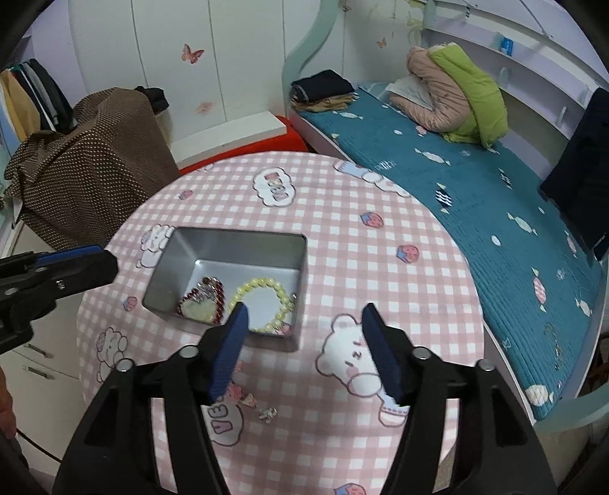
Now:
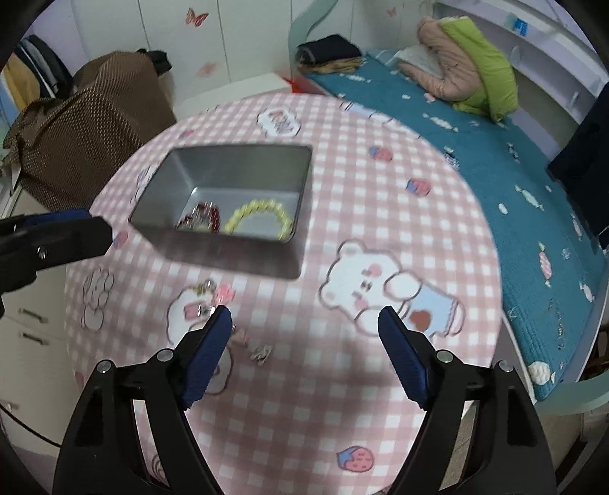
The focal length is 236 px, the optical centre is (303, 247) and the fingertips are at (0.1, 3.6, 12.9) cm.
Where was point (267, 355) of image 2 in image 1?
[273, 415]
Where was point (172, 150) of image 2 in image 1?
[175, 227]
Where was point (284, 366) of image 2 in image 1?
[288, 423]
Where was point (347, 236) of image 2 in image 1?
[340, 309]
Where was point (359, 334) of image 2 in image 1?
[350, 396]
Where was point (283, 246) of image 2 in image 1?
[283, 337]
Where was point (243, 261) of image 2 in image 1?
[249, 338]
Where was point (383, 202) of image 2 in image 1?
[374, 273]
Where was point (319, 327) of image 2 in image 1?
[317, 391]
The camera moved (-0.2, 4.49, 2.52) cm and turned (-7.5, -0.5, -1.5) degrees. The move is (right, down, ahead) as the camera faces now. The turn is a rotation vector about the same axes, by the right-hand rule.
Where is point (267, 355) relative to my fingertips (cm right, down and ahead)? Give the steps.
Match in image 1: (273, 415)
Lens distortion: too large to triangulate
Depth by eye ≈ 17.0 cm
Right of the camera ≈ -2.9 cm
Down from the camera ≈ 8.5 cm
From the fingertips = (right, down, depth) − fingertips = (-2.9, 8.5, 17.0) − (0.1, 3.6, 12.9) = (-3.0, 4.9, 4.1) cm
Between the fingers? no
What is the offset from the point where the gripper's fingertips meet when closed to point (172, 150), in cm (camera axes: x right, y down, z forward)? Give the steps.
Match in image 1: (175, 227)
Lens distortion: too large to triangulate
Depth by eye ≈ 19.5 cm
Right of the camera ≈ -13.2 cm
Down from the camera ≈ -9.8 cm
From the fingertips = (right, down, depth) − fingertips = (-13.2, -9.8, 19.5) − (0.1, 3.6, 12.9) = (-13.3, -13.4, 6.6) cm
Between the fingers? no
